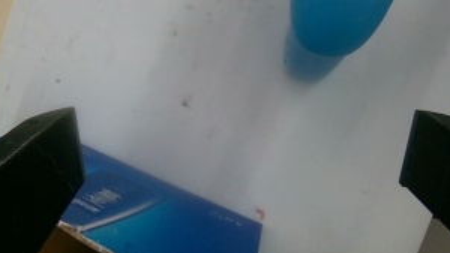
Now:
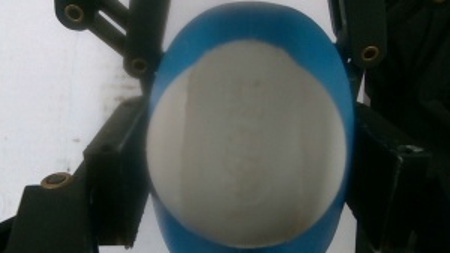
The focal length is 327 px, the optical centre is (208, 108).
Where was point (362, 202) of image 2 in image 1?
on the gripper
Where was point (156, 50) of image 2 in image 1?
moved
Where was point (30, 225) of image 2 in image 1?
on the gripper
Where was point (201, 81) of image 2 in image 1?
out of view
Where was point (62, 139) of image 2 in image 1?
[175, 4]
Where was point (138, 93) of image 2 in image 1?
out of view
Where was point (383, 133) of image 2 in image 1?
on the gripper
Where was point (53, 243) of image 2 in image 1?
on the gripper
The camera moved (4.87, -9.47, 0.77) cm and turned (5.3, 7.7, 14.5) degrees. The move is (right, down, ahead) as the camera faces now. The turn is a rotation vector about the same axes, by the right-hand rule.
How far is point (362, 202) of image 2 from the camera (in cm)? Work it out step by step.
Match in image 1: it moves with the camera, so can't triangulate
Estimated depth ≈ 8.2 cm
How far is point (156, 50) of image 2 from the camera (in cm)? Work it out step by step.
Match in image 1: it moved, so can't triangulate
Estimated depth ≈ 9.6 cm
